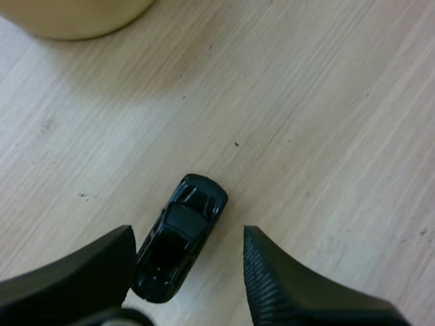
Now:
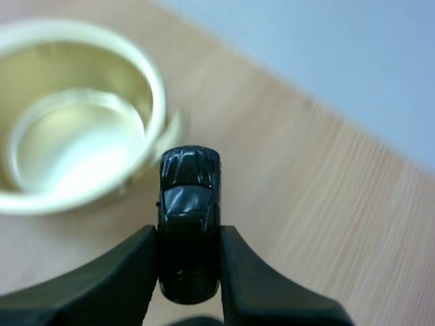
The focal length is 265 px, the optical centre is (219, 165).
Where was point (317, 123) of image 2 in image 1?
out of view
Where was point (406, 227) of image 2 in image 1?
out of view
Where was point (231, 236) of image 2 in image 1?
on the gripper
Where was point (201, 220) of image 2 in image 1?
moved
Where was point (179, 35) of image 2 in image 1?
out of view
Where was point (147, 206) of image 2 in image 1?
[184, 22]
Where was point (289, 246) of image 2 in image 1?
[406, 67]
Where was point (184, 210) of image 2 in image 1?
moved
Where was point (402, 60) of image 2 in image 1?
out of view
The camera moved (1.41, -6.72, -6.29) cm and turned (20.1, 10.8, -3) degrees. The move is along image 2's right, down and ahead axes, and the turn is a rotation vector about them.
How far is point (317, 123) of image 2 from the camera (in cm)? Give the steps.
Same point in image 1: out of view, so can't triangulate
Depth ≈ 30.6 cm
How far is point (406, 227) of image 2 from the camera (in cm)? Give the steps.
Same point in image 1: out of view, so can't triangulate
Depth ≈ 26.4 cm
